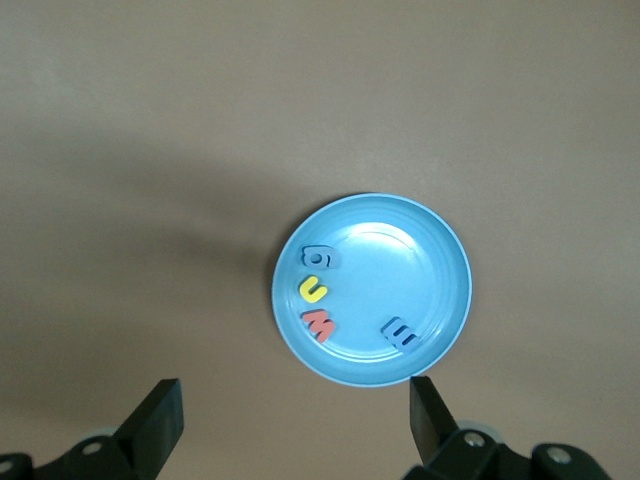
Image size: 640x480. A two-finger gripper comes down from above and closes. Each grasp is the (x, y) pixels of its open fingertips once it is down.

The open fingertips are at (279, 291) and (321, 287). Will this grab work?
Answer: No

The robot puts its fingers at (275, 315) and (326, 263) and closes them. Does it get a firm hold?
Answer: No

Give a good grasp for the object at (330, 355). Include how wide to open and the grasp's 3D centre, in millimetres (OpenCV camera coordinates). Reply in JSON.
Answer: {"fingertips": [[261, 294], [339, 291]], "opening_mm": 79, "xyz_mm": [-22, 52, 391]}

